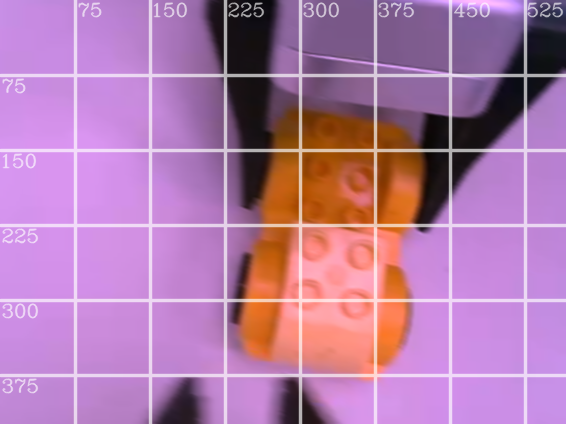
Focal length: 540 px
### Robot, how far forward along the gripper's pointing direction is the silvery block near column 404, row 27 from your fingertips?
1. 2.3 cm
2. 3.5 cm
2. 3.5 cm

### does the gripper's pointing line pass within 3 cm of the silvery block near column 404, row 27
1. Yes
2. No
2. No

